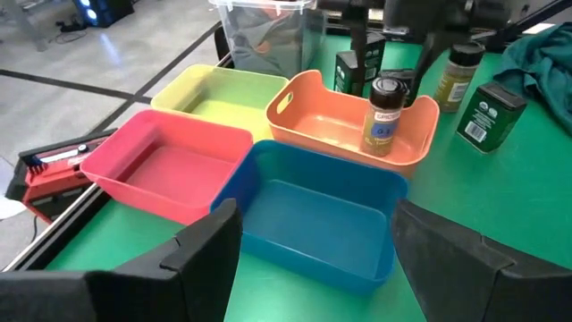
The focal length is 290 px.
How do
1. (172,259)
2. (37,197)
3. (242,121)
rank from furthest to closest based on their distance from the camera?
(37,197) > (242,121) > (172,259)

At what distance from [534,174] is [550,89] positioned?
19.3 centimetres

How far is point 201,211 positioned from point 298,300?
138 millimetres

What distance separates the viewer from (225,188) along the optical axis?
12.54 inches

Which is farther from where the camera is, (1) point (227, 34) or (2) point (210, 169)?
(1) point (227, 34)

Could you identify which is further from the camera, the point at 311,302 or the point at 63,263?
the point at 63,263

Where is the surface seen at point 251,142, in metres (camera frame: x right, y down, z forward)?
(-0.048, -0.027, 0.376)

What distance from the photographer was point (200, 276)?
68 mm

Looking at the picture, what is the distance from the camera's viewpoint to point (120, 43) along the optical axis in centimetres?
278.4

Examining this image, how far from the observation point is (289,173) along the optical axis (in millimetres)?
383

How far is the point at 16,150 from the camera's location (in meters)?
1.789

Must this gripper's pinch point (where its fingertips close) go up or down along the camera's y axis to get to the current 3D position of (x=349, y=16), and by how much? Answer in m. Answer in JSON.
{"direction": "up", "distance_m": 0.174}

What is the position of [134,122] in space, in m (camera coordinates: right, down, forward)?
(-0.220, -0.058, 0.411)

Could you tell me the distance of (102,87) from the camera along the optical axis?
2.253 metres

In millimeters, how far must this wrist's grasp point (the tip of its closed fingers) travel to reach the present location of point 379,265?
242

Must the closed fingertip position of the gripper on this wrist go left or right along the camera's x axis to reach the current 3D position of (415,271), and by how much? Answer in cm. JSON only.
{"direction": "right", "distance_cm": 2.9}

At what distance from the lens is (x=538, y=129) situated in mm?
453

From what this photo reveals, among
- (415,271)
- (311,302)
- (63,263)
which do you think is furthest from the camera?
(63,263)

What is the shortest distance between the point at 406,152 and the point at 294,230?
0.671ft

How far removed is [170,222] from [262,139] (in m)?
0.161

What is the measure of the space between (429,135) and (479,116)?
0.124 metres

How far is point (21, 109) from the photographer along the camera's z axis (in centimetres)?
209.5

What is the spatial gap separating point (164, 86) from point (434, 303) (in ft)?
7.925

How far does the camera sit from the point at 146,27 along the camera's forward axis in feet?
9.927

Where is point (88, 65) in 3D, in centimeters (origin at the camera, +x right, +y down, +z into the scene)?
(-175.7, -85.6, 251.1)

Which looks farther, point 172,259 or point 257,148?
point 257,148

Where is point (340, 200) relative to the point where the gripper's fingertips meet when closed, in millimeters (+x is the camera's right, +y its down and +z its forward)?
(58, 29, 266)
